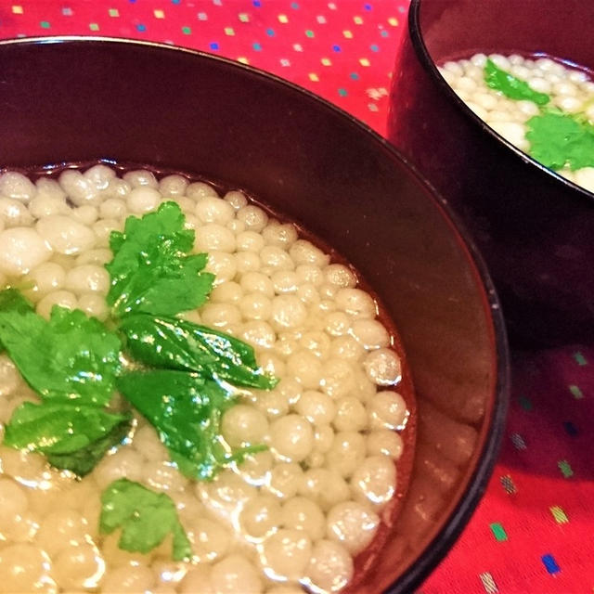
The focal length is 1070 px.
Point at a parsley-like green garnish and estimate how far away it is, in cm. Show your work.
Pixel: (194, 351)
Edge pixels: (120, 327), (276, 380)
Apparent size = √((276 − 120)² + (380 − 327)²) = 165 px
Physical size ≈ 2.5 cm
Distance from the camera = focal length × physical size / apparent size = 1070 × 2.5 / 165 = 16.2 cm
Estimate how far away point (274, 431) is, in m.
0.161
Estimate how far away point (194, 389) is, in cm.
15.8
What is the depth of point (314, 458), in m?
0.160
